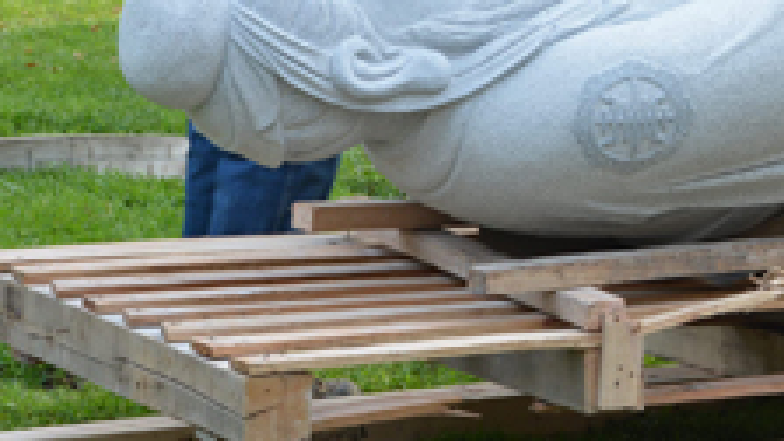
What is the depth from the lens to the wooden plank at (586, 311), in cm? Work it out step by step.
Opposite edges: (551, 305), (626, 305)
True span across the line of sight ≈ 11.8 cm
Span in pixels = 626 - 551 = 75 px
Focal length ≈ 4640 px
Distance from the camera = focal length · true span / span in pixels = 4640 · 11.8 / 75 = 730.0 cm
